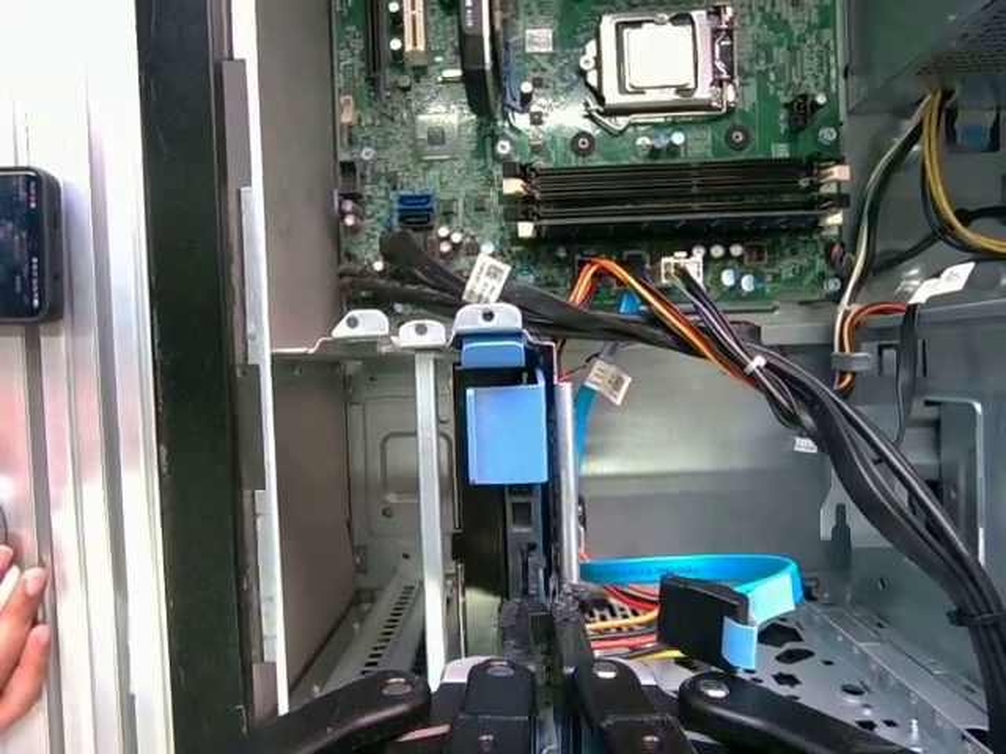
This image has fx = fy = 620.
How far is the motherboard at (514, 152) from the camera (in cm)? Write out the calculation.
Real size ~ 24.4 cm
Opposite edges: (337, 152), (840, 152)
Size in the image = 840 - 337 = 503 px
Distance from the camera = focal length * real size / size in the image = 620 * 24.4 / 503 = 30.1 cm
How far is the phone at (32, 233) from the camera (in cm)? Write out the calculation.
Real size ~ 7.8 cm
Opposite edges: (32, 168), (32, 322)
Size in the image = 322 - 168 = 154 px
Distance from the camera = focal length * real size / size in the image = 620 * 7.8 / 154 = 31.4 cm
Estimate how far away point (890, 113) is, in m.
0.307
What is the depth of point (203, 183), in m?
0.148
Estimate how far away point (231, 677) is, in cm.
15.2
